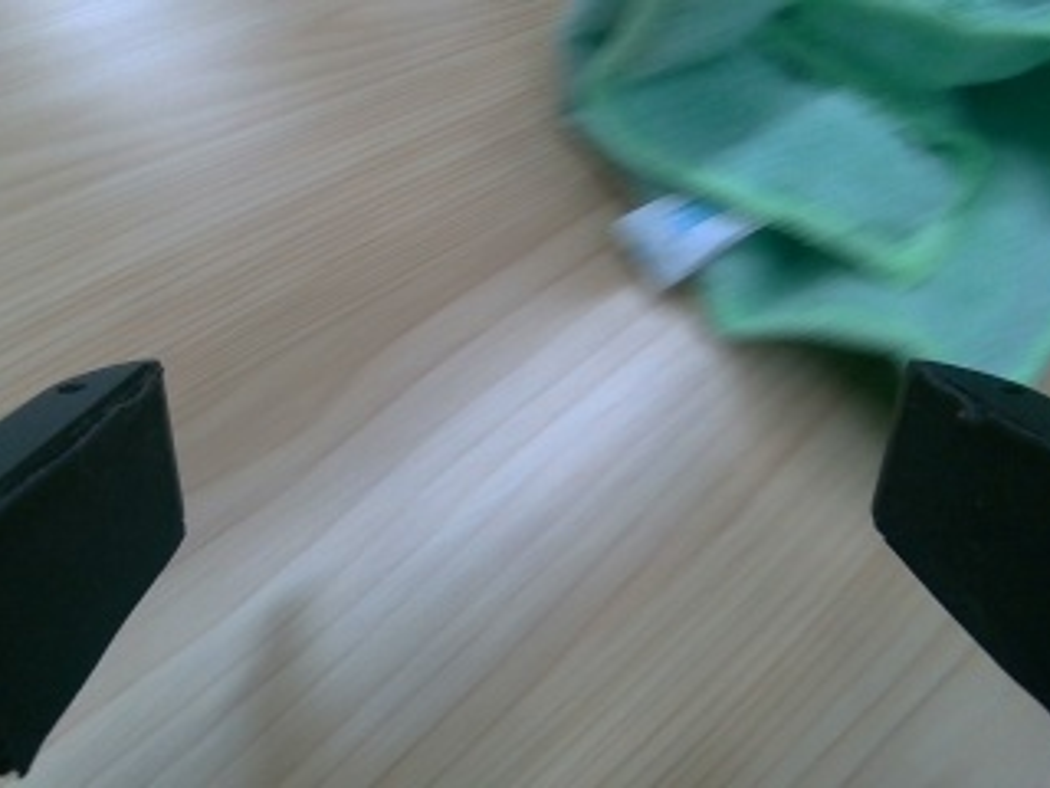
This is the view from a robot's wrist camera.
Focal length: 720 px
Estimate the small white care label at [677, 231]'s real width, not how big it looks in the image. Use cm. Answer in a sentence.
The span of the small white care label at [677, 231] from edge to edge is 2.4cm.
